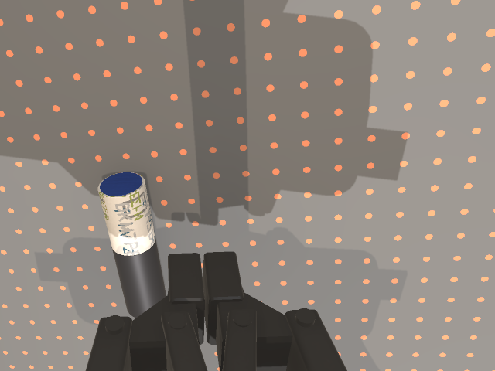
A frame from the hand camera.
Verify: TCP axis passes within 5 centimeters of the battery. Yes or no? yes
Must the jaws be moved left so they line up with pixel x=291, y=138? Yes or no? no
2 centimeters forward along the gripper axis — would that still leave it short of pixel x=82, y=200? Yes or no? yes
